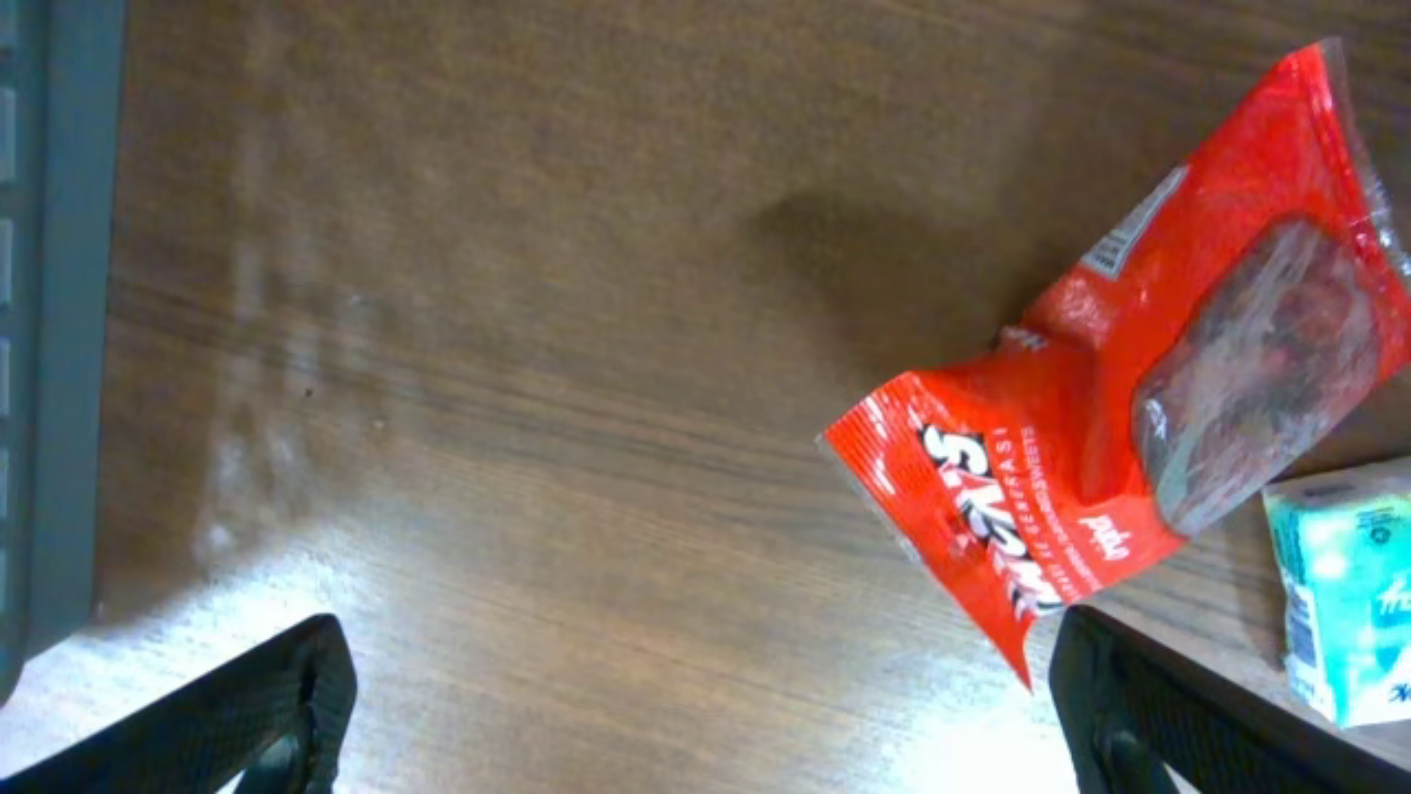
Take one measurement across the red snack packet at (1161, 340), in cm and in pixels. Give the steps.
Physical span ≈ 7.5 cm
Endpoints: (1090, 253), (1273, 476)
Span in pixels = √((1273 − 1090)² + (476 − 253)²) = 288 px
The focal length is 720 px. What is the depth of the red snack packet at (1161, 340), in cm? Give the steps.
Depth = focal length × physical span ÷ span in pixels = 720 × 7.5 ÷ 288 = 18.8 cm
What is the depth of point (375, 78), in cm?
23.3
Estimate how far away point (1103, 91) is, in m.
0.210
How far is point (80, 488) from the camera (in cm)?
27.0
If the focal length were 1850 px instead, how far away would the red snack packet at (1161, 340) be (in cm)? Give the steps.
Depth = focal length × physical span ÷ span in pixels = 1850 × 7.5 ÷ 288 = 48.2 cm
